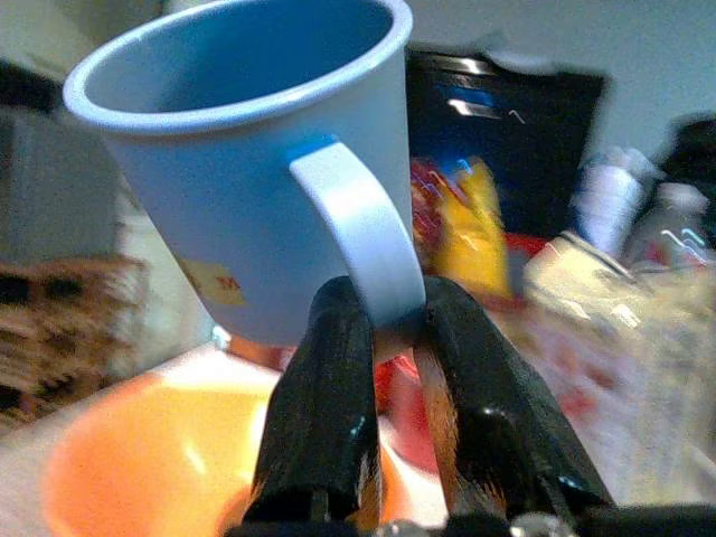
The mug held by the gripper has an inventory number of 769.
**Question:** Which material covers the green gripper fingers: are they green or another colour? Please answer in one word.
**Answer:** Black

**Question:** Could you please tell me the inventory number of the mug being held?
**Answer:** It is 769.

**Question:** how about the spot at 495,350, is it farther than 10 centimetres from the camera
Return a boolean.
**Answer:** false

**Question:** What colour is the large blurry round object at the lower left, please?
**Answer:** Bright orange

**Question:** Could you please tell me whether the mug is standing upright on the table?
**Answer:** No, the gripper is holding it.

